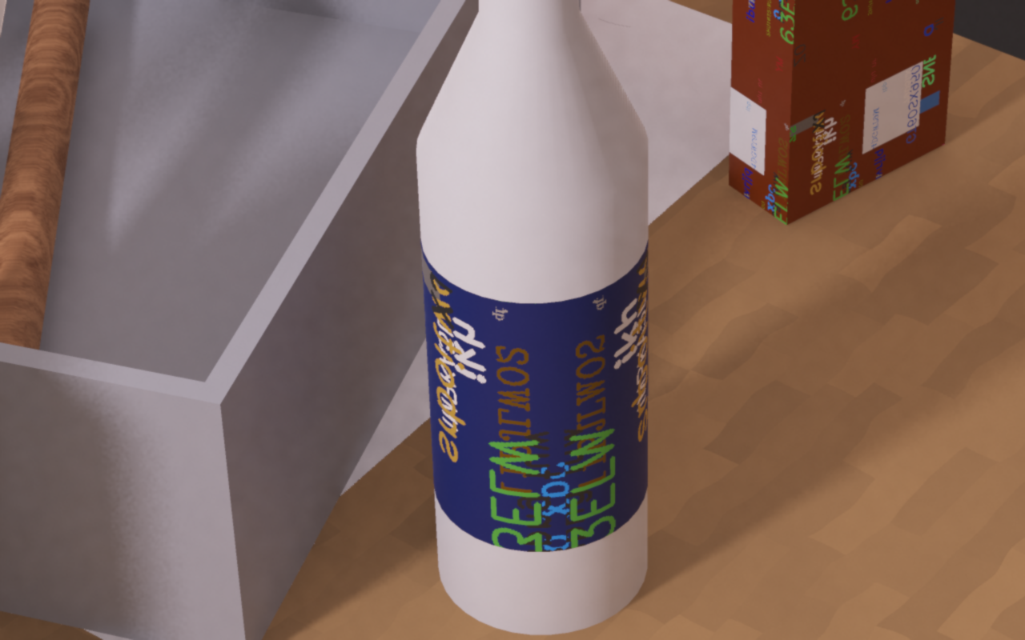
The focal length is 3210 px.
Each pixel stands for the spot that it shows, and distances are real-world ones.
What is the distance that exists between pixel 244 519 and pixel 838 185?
34.6 centimetres

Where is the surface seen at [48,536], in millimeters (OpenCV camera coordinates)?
(-162, 76, 1118)

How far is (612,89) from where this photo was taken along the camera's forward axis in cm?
102.7

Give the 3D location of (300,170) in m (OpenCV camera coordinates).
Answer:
(-0.089, -0.063, 1.352)

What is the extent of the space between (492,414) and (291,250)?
0.099m

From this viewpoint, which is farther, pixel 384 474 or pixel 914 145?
pixel 914 145

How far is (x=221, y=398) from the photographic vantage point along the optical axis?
1054 millimetres

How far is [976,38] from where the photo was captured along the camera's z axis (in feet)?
8.744

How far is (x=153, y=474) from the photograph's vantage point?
1.082 meters

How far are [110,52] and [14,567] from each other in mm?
357

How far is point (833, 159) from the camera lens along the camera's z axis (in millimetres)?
1315

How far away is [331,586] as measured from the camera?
1.157m

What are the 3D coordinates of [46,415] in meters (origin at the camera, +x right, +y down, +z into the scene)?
(-0.157, 0.032, 1.081)

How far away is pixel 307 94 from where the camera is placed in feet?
4.578

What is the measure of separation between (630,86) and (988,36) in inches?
52.01

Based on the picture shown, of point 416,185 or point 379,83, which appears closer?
point 416,185

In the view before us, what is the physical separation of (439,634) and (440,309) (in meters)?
0.136

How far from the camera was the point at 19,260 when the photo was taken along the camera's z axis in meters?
1.266

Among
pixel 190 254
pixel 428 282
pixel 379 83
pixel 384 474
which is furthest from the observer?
pixel 379 83

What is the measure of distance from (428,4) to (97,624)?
0.391 m

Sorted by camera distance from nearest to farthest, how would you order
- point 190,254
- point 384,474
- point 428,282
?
point 428,282 → point 384,474 → point 190,254

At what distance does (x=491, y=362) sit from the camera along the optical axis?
106.1 cm
